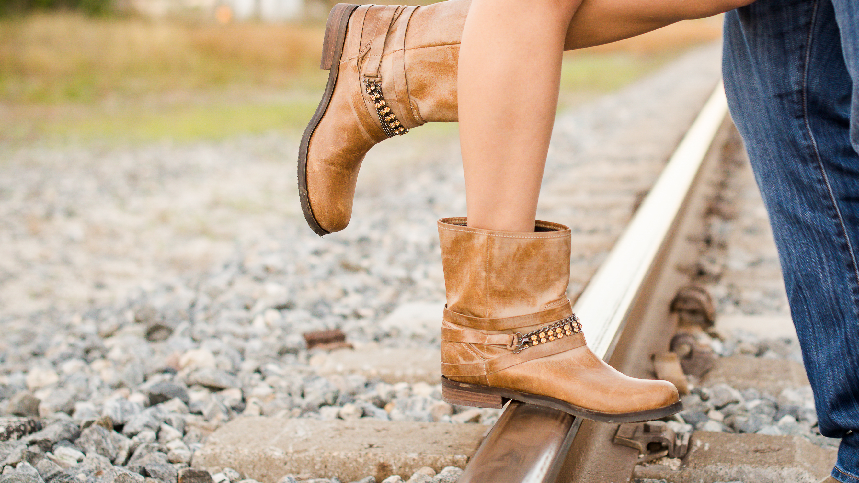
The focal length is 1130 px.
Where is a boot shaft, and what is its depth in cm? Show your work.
Pixel: (504, 269)
Edges: (444, 268), (569, 269)
Size in the image = sqrt((569 - 444)^2 + (269 - 268)^2) = 125 px
Actual size ≈ 14.3 cm
Distance = focal length * actual size / size in the image = 1130 * 14.3 / 125 = 129.3 cm
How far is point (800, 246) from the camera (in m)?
1.32
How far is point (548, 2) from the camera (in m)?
1.20
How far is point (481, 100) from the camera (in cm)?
122.5
